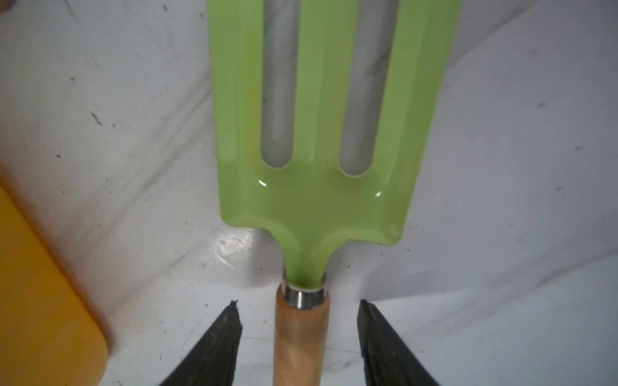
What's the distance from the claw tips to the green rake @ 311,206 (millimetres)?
Looks like 51 millimetres.

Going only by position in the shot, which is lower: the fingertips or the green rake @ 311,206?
The fingertips are lower in the shot.

